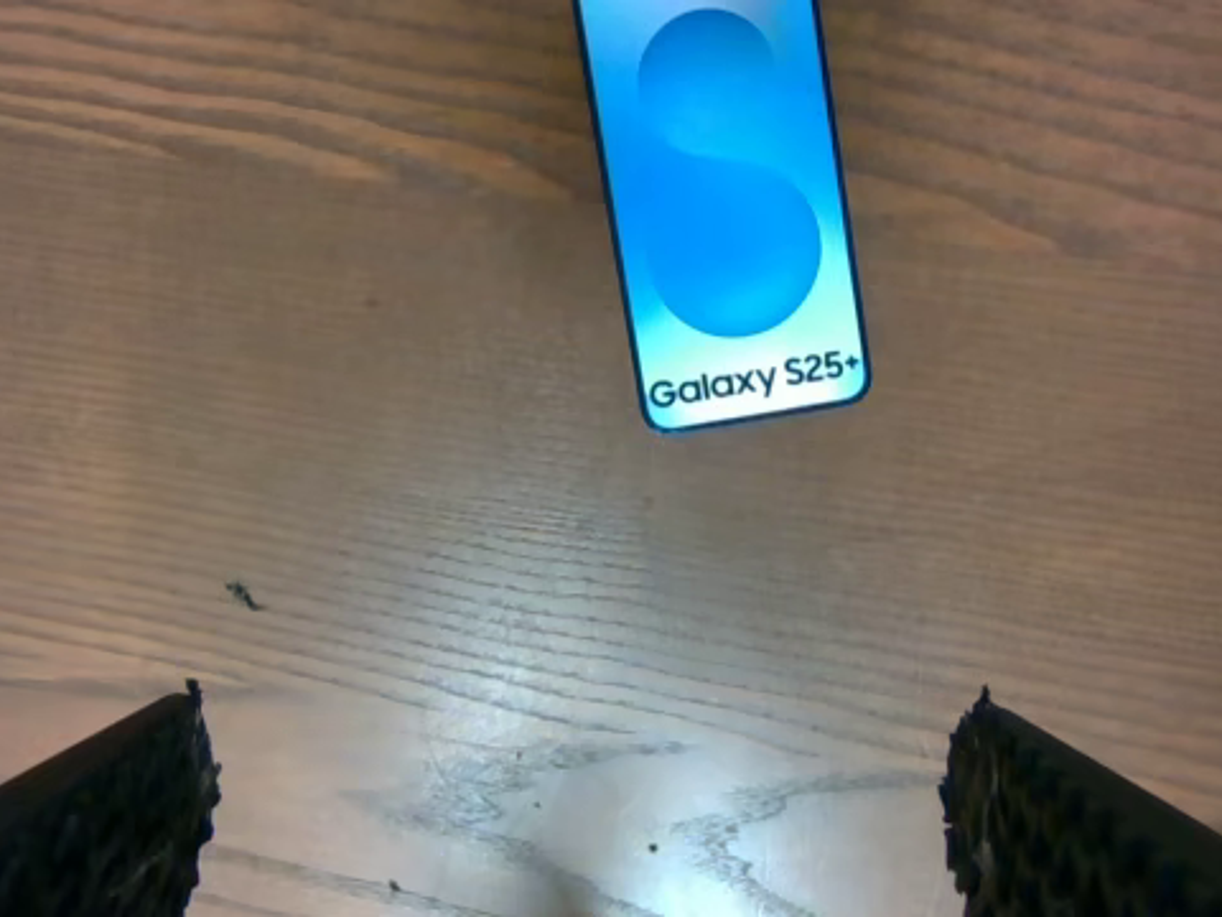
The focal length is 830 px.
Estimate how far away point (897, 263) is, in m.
0.270
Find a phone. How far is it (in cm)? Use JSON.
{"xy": [711, 90], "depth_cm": 25.8}
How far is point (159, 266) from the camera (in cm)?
27.8
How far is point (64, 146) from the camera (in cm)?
27.6
